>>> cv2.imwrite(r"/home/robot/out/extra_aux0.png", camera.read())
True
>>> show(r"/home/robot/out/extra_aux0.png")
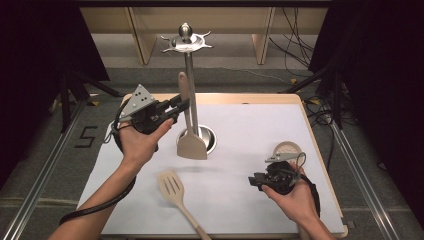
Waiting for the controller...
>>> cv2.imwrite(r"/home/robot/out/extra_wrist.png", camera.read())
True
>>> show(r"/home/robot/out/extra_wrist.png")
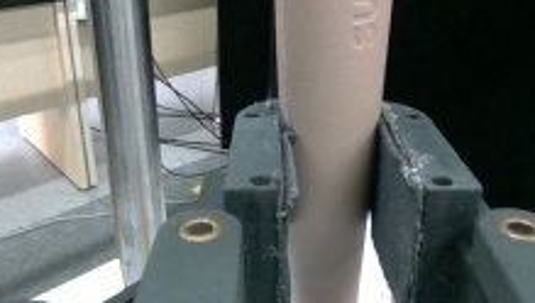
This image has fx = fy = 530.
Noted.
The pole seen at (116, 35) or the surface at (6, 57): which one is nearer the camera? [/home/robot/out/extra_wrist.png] the pole seen at (116, 35)
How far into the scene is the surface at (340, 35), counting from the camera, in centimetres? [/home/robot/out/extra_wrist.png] about 8.4 cm
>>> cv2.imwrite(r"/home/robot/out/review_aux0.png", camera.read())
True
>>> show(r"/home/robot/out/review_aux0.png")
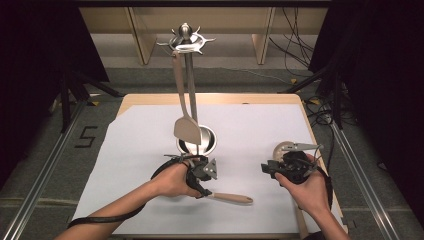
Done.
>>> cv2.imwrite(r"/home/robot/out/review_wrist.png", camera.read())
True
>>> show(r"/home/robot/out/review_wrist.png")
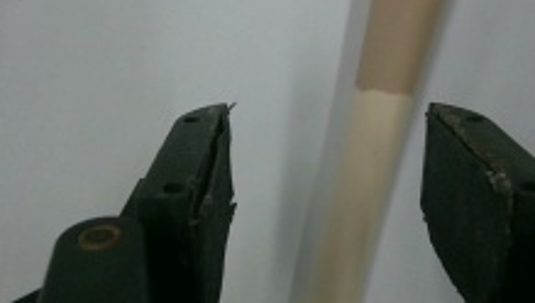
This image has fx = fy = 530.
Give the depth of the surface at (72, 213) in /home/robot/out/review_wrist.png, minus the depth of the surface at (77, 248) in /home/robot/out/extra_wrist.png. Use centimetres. -147.8 cm
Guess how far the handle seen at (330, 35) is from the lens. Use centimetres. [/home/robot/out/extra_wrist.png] about 8.4 cm
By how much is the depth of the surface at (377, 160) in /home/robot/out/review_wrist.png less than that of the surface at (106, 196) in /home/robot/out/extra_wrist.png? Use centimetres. 172.5 cm
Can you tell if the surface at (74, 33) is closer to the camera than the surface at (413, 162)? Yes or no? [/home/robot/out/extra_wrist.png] no
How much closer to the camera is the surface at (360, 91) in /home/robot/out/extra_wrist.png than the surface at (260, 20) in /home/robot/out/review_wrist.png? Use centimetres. 5.9 cm
